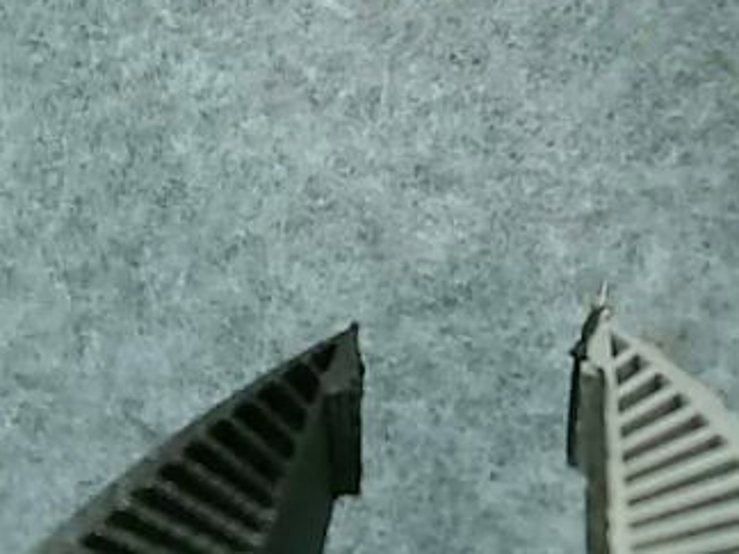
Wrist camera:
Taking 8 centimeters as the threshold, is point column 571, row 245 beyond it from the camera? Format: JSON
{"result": true}
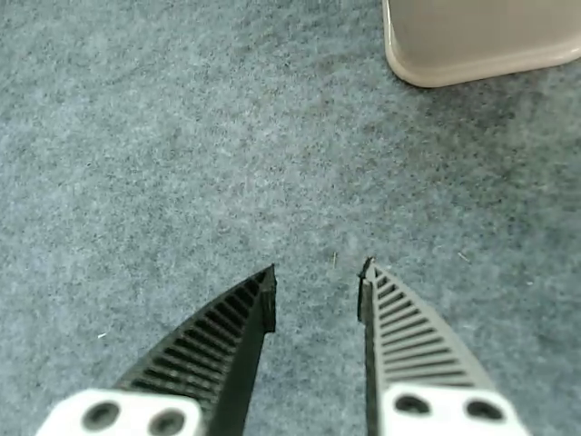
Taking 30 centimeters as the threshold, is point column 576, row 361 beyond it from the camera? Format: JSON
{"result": false}
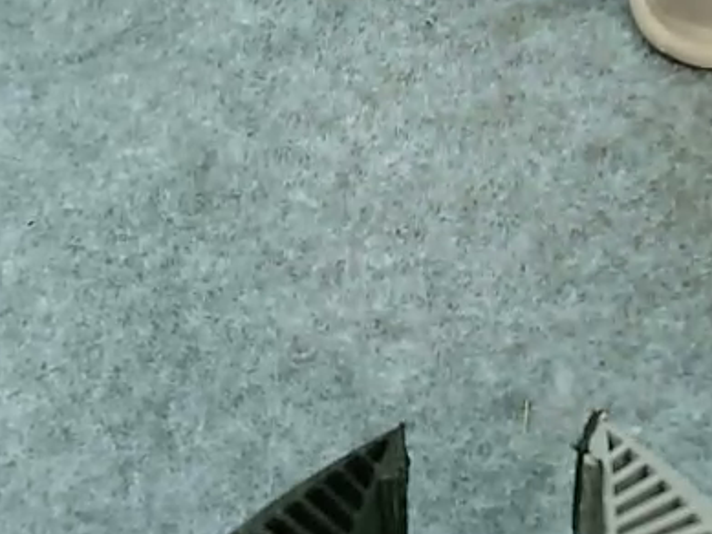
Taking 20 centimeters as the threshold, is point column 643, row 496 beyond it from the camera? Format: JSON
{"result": false}
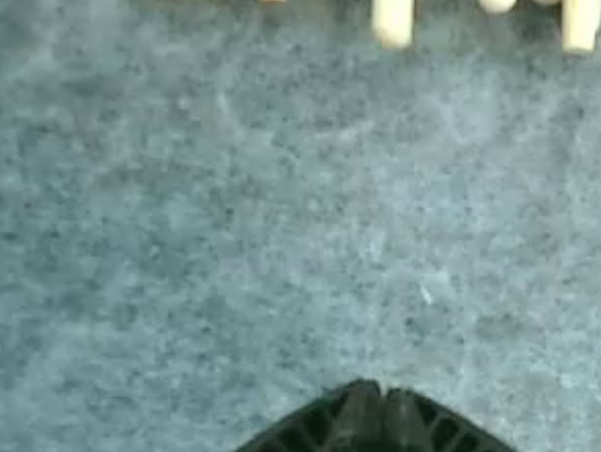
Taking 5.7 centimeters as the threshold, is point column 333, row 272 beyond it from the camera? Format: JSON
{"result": true}
